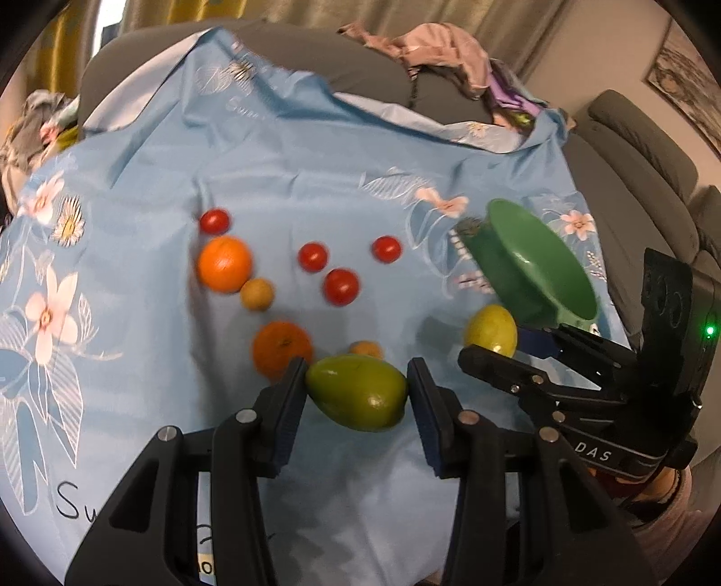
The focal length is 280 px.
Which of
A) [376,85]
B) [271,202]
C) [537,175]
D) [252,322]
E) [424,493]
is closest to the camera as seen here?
[424,493]

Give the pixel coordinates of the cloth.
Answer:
(289, 149)

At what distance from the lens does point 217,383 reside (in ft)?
0.514

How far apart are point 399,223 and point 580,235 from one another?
1.990ft

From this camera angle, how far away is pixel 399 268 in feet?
0.953

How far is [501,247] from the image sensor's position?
0.250 m

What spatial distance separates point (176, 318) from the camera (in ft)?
0.506

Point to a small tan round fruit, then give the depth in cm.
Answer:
(257, 294), 19.4 cm

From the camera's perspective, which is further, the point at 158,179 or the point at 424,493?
the point at 158,179

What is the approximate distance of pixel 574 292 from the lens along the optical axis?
1.043 ft

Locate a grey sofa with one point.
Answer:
(631, 149)

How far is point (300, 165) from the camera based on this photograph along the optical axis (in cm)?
30.8

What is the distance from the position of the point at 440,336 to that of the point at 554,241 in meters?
0.278

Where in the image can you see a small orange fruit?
[366, 350]

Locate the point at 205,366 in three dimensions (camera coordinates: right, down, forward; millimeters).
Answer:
(-99, 45, 151)

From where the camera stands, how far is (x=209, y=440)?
6.7 cm

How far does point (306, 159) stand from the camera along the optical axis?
1.113ft

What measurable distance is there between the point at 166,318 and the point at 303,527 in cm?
16.6

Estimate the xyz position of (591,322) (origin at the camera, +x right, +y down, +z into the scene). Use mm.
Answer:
(259, 31, 230)

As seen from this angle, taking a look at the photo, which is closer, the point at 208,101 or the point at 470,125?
the point at 208,101

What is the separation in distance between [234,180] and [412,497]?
1.066 ft
